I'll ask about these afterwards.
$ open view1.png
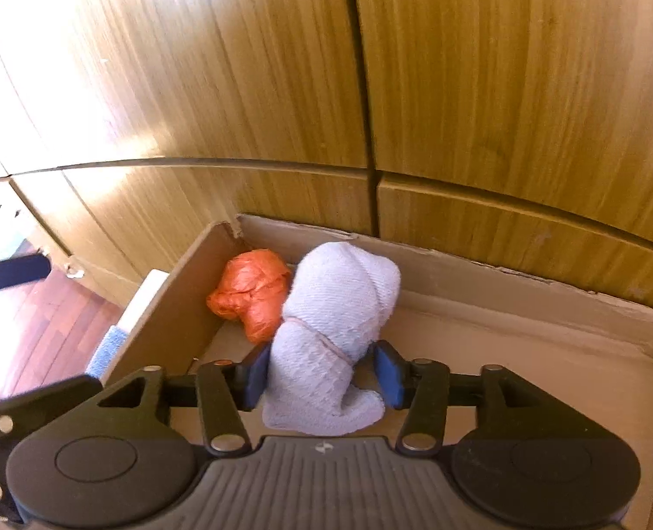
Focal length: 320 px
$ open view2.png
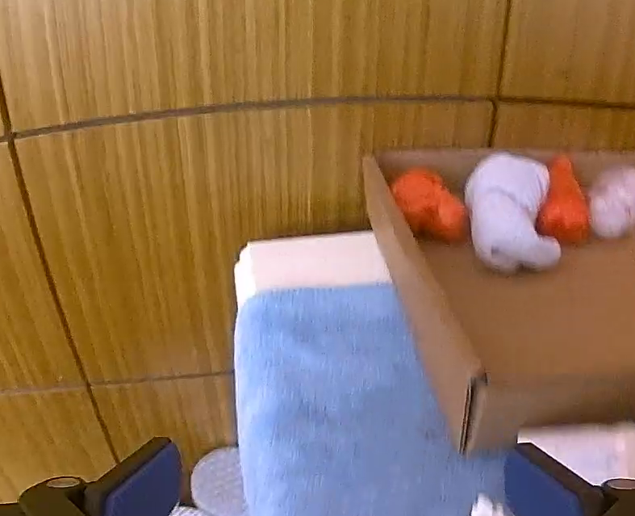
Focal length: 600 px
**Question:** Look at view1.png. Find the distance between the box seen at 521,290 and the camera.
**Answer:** 130 millimeters

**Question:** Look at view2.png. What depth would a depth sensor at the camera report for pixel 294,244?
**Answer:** 366 millimeters

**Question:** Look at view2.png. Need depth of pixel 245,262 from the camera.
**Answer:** 354 millimeters

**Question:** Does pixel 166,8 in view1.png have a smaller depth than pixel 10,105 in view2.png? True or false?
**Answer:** True

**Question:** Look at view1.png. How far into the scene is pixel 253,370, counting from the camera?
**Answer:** 99 millimeters

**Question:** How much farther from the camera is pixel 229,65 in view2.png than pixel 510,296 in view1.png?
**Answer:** 240 millimeters

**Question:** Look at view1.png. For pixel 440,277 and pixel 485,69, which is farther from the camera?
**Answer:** Pixel 440,277

